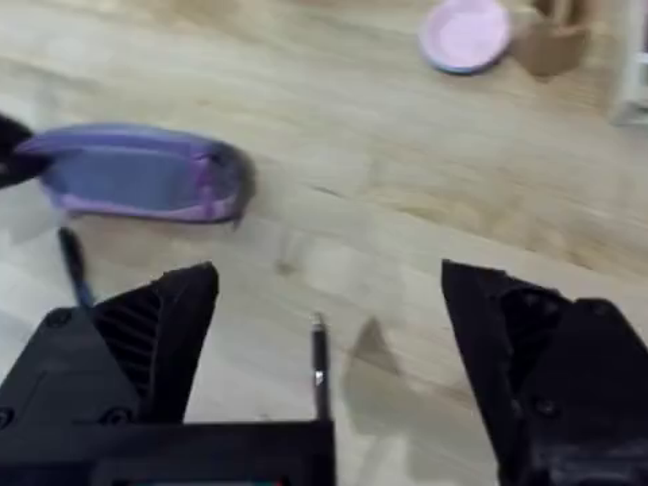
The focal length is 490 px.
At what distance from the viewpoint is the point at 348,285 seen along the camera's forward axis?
0.44 m

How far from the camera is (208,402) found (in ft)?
1.46

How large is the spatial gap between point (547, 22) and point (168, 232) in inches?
15.50

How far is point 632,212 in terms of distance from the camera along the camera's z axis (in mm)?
404

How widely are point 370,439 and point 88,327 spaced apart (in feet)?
1.05

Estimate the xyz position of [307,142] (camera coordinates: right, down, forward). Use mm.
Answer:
(-17, -100, 488)

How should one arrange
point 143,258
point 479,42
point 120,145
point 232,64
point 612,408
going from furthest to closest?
point 232,64 > point 143,258 > point 479,42 > point 120,145 > point 612,408

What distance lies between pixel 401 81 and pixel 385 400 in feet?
0.98

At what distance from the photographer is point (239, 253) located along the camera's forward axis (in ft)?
1.56

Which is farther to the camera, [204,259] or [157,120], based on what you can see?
[157,120]

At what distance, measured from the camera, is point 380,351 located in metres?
0.42

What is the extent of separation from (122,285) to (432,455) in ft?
1.09

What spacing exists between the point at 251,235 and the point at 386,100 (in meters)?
0.19

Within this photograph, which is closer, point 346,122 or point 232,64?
point 346,122

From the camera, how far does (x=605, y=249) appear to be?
0.40 m

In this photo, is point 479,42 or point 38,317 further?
point 38,317

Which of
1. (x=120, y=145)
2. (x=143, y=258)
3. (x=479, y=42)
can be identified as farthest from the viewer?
(x=143, y=258)

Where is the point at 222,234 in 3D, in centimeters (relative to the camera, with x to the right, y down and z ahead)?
(-10.0, -0.9, 48.4)

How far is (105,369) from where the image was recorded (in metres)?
0.12

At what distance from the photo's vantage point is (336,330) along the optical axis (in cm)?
43.6

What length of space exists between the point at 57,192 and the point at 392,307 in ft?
1.14

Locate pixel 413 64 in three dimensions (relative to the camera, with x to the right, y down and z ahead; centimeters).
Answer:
(8.8, -17.6, 48.2)

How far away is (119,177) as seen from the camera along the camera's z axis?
44.6cm
